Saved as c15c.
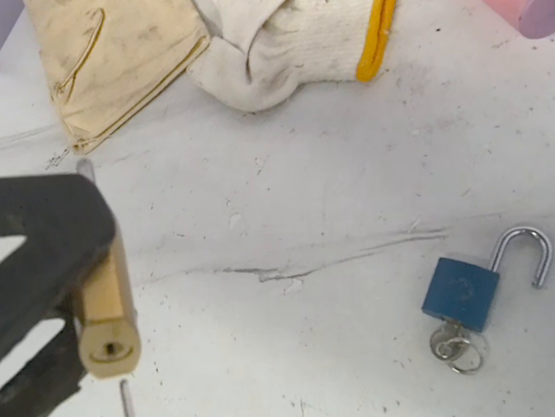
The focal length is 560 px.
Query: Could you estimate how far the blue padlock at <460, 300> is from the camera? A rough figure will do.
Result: 10 inches
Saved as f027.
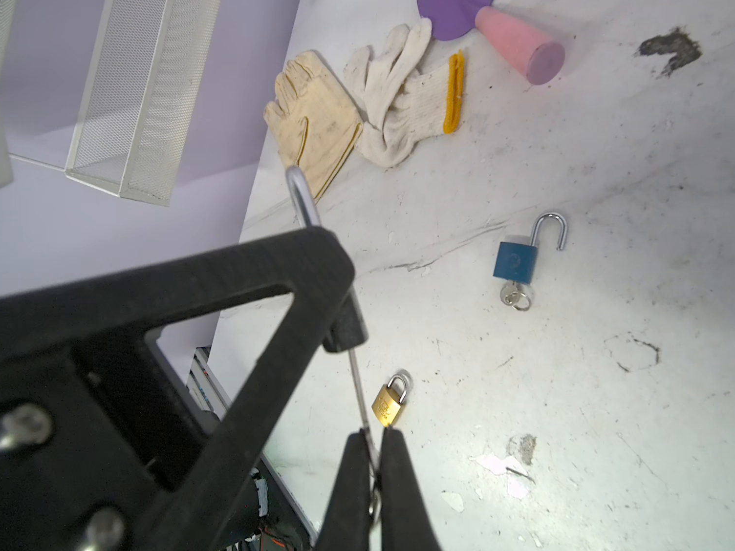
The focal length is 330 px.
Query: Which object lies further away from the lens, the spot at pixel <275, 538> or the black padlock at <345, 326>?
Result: the spot at pixel <275, 538>
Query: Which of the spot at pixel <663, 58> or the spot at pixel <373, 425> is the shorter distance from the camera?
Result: the spot at pixel <663, 58>
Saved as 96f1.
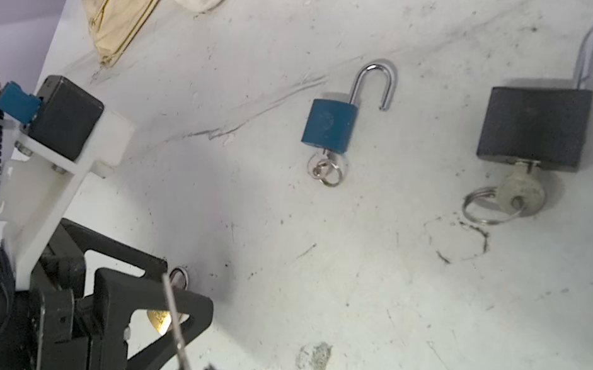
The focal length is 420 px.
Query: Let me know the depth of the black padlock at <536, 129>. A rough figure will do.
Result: 7 inches
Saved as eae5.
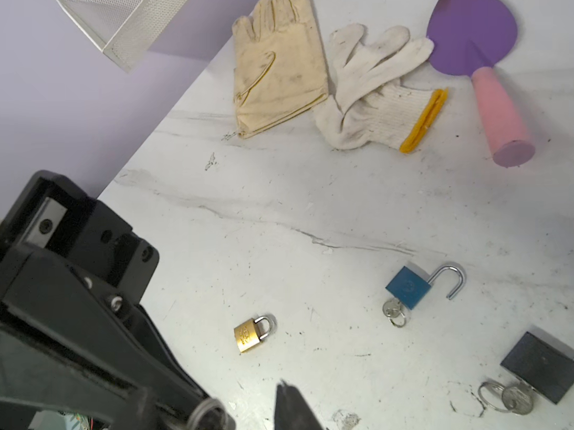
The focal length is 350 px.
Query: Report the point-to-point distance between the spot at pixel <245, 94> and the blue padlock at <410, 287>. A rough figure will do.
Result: 13 inches
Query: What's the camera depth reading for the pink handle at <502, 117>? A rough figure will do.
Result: 13 inches
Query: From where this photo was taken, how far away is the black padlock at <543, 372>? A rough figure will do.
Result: 11 inches
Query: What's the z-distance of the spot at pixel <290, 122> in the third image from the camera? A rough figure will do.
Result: 10 inches
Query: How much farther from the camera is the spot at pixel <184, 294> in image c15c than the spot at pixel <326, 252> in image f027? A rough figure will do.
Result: 10 inches
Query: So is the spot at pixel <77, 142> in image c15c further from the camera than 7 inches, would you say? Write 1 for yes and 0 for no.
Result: 1
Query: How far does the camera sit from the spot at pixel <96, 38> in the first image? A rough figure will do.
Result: 18 inches
